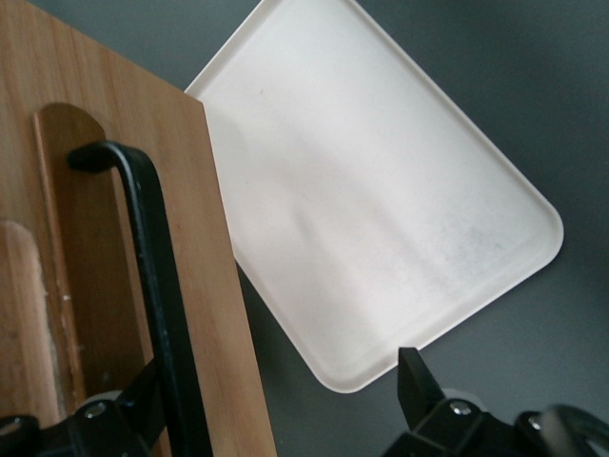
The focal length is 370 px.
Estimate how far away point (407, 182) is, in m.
0.353
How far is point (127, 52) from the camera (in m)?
0.478
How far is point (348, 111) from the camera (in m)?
0.373
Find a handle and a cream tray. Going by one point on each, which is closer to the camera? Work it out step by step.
Handle: at (156, 287), depth ~ 11.9 cm
Cream tray: at (381, 209), depth ~ 36.3 cm
Compare the depths: 11.9 < 36.3
Closer: handle
